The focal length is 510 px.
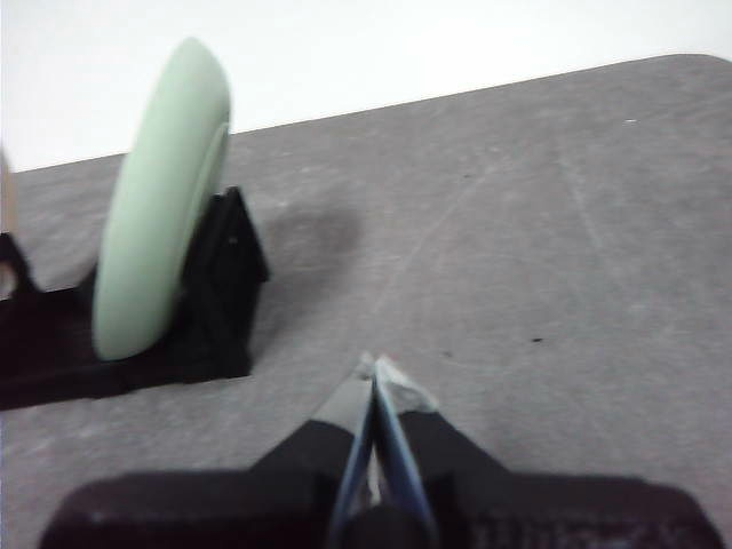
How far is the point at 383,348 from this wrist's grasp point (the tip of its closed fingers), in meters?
0.184

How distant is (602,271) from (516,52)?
1.582 ft

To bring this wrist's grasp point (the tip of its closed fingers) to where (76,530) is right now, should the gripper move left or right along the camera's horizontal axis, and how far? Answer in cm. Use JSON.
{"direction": "left", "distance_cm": 3.0}

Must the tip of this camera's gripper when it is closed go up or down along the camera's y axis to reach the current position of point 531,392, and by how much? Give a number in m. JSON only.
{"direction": "down", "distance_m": 0.037}

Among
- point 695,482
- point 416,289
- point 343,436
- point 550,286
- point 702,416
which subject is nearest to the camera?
point 343,436

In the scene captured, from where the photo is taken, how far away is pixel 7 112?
735 millimetres

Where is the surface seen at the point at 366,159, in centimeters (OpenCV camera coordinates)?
(-1.0, -12.9, 58.4)

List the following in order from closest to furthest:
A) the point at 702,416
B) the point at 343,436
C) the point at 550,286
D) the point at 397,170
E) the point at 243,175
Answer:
the point at 343,436 → the point at 702,416 → the point at 550,286 → the point at 397,170 → the point at 243,175

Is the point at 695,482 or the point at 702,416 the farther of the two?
the point at 702,416

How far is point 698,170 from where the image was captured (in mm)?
432

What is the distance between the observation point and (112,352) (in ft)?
0.895

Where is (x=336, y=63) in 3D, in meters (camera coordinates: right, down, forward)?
(-0.053, -0.290, 0.715)

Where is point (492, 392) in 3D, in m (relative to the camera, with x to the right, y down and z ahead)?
(0.062, 0.064, 0.273)

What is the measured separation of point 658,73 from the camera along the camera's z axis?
0.655m

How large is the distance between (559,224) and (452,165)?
16.1 cm

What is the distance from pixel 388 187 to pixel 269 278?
0.555 ft

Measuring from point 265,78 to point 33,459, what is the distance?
1.888 feet

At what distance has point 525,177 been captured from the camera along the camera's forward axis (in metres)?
0.476

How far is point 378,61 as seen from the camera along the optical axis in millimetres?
715

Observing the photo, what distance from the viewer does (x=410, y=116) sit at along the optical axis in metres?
0.685

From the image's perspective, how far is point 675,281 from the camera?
1.055ft

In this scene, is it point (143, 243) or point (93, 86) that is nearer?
point (143, 243)

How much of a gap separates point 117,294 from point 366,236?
232 millimetres

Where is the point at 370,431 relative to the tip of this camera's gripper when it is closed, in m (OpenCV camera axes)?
(-0.001, 0.009, -0.022)

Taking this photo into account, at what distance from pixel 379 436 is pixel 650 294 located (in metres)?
0.265

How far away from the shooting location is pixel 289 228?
473 mm
